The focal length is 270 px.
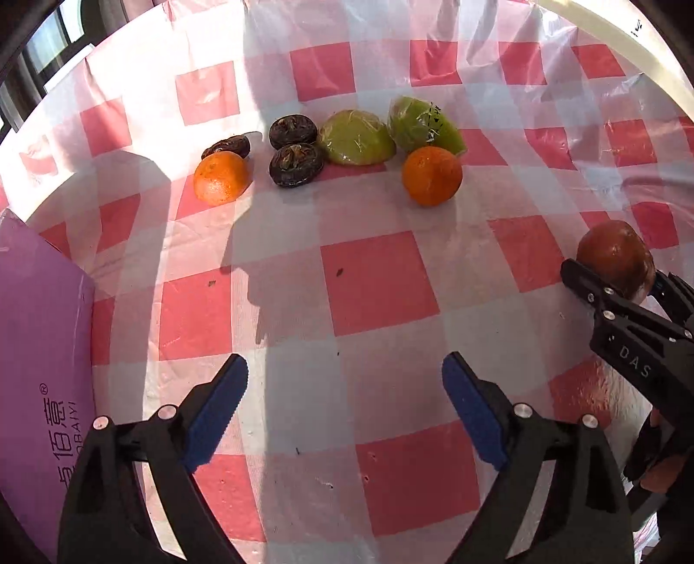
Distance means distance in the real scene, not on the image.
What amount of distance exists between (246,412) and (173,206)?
0.570ft

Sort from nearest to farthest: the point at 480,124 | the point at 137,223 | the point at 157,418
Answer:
the point at 157,418, the point at 137,223, the point at 480,124

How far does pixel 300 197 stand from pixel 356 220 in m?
0.044

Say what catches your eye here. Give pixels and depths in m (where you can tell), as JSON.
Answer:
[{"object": "red-and-white checked cloth", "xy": [376, 283], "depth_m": 0.145}, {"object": "purple box", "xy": [41, 346]}]

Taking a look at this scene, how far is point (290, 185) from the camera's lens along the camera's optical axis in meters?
0.171

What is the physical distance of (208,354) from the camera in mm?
133

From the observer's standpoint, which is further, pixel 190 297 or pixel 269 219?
pixel 269 219

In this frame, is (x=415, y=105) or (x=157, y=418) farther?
(x=415, y=105)

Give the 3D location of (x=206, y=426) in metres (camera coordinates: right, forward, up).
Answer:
(-0.044, 0.068, -0.045)

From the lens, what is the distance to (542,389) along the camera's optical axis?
0.112 meters

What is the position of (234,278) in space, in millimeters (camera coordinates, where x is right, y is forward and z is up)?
(-67, 151, 4)

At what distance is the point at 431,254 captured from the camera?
150 mm

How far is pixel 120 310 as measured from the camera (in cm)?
14.8

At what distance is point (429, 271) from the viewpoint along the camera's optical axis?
14.6cm

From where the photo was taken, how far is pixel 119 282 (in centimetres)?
15.8

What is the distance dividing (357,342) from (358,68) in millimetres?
236

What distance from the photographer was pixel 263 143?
20.5 cm
